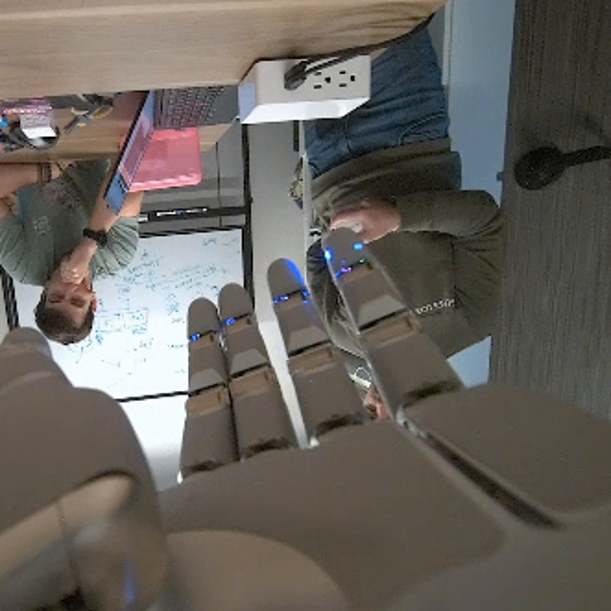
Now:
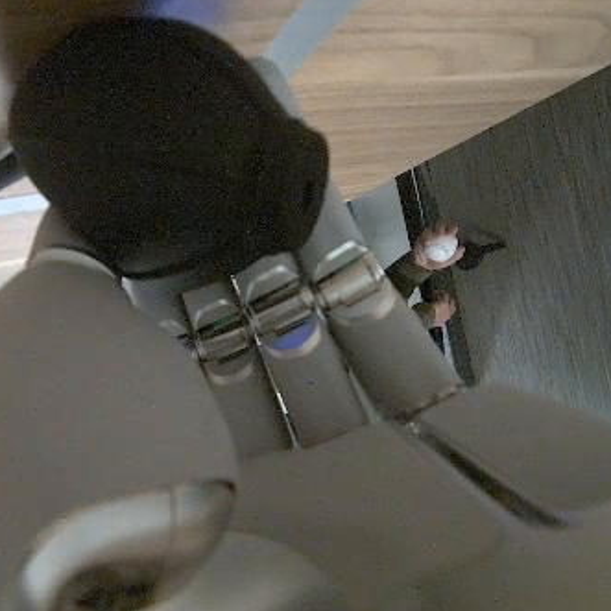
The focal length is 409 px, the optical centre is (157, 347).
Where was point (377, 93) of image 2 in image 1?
out of view
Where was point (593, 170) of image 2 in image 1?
out of view
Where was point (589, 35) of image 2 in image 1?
out of view
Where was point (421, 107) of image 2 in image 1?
out of view
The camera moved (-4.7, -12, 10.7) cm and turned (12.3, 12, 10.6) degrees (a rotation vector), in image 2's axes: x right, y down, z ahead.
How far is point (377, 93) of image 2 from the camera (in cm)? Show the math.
Same point in image 1: out of view, so can't triangulate
Estimated depth ≈ 16.6 cm
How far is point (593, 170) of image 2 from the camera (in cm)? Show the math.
Same point in image 1: out of view, so can't triangulate
Estimated depth ≈ 96.9 cm
